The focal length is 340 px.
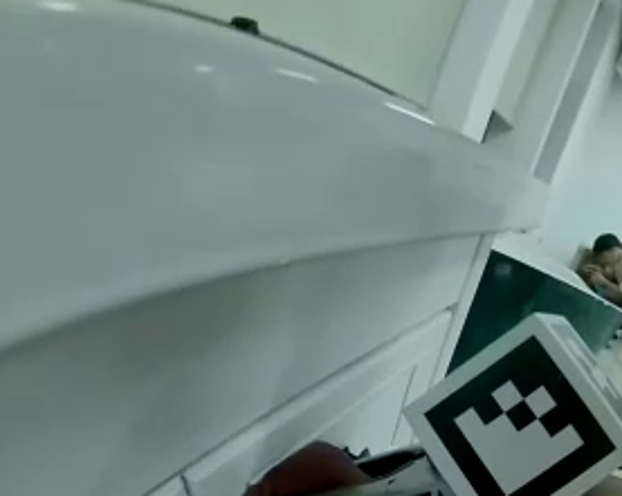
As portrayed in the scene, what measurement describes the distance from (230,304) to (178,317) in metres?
0.020

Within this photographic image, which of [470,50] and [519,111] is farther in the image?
[519,111]

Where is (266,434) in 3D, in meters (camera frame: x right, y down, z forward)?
(-0.029, 0.092, 0.168)

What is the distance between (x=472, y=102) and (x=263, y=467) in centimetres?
132.1

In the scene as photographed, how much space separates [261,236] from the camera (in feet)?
0.276

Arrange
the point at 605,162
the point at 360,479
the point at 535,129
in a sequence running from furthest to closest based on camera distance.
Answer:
the point at 605,162 > the point at 535,129 > the point at 360,479

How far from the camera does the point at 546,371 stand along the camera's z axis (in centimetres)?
8.7

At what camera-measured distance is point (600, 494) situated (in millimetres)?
70

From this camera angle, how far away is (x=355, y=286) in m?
0.189

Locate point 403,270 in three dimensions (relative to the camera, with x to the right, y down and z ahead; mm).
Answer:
(59, 13, 222)

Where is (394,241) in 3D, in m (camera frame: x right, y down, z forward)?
(0.029, -0.003, 0.124)

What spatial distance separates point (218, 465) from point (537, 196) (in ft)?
1.009

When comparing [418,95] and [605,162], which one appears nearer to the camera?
[418,95]

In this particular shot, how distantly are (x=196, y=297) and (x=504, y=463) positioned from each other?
119mm

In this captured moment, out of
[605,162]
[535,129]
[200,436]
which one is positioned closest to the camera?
[200,436]

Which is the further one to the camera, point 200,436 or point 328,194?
point 200,436

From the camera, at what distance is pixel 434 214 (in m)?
0.139

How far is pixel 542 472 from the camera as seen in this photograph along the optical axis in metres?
0.075

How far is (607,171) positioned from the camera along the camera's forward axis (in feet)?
9.826

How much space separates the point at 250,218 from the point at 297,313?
89 mm

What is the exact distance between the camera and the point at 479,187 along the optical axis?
163 millimetres

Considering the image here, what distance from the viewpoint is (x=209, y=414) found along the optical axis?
0.139m

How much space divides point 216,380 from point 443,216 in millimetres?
116
